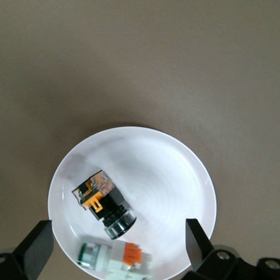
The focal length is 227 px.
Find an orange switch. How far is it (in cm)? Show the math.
Pixel: (103, 204)
Endpoints: (86, 180), (126, 231)
Apparent size = √((126 − 86)² + (231 − 180)²) = 65 px
Physical size ≈ 6.5 cm
Distance = focal length × physical size ÷ apparent size = 227 × 6.5 ÷ 65 = 22.7 cm
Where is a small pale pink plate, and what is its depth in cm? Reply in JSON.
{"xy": [167, 175], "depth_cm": 25.3}
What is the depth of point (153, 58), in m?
0.24
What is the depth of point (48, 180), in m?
0.26
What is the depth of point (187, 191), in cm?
25.4
